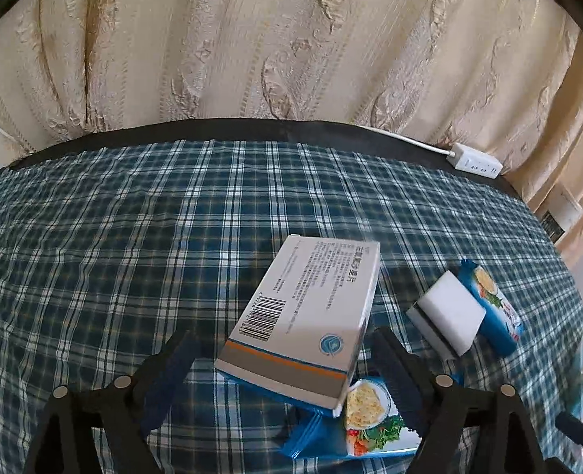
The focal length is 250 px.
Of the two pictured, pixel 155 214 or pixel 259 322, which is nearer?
pixel 259 322

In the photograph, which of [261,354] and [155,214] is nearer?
[261,354]

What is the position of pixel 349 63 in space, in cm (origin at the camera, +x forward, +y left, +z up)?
(27.8, -7.9, 24.1)

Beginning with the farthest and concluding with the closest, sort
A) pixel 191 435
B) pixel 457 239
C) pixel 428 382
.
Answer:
pixel 457 239
pixel 191 435
pixel 428 382

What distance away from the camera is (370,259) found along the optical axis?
139 millimetres

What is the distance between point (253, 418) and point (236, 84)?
359 millimetres

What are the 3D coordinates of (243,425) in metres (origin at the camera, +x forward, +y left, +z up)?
(0.101, 0.025, -0.097)

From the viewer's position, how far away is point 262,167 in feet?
0.843

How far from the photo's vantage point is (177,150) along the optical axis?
263mm

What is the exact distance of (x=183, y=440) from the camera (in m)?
0.089

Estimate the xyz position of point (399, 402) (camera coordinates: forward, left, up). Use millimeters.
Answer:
(69, -39, -58)

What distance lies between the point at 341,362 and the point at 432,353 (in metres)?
0.098

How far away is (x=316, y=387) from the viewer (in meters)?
0.088

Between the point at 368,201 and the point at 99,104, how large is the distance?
15.17 inches

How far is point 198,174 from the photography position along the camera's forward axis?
0.235 m

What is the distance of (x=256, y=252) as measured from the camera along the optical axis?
180mm

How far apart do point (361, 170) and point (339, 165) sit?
0.092 ft

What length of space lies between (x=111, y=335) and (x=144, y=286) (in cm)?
4.2

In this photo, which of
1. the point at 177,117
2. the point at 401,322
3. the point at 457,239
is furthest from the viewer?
the point at 177,117

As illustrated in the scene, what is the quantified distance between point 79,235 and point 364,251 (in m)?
0.231

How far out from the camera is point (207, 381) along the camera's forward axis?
114 mm

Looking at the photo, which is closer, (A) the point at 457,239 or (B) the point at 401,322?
(B) the point at 401,322

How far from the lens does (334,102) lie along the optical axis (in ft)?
1.087
